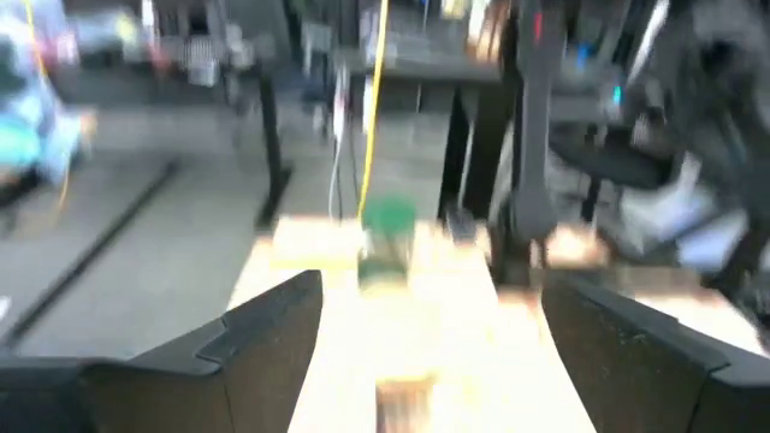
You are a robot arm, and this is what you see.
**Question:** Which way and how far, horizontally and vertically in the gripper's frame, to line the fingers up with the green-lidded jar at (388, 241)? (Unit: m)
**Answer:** 0.011 metres to the left, 0.063 metres down.

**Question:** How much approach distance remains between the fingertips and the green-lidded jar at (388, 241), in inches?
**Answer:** 7.2 inches.

